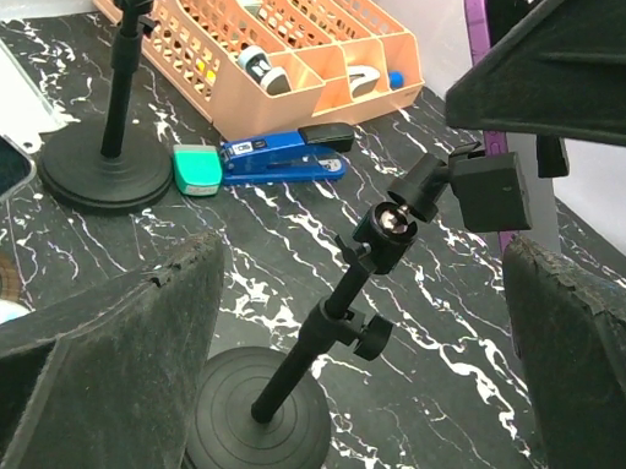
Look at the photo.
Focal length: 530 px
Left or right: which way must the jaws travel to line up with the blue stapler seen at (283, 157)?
left
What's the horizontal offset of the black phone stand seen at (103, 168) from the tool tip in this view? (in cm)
23.3cm to the left
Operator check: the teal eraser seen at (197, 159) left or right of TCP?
left
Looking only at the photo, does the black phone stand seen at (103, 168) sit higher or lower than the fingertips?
higher
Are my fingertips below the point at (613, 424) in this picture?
no
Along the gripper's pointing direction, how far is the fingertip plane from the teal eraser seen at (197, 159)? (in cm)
26.3cm
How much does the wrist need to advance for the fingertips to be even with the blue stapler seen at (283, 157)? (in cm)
29.1cm
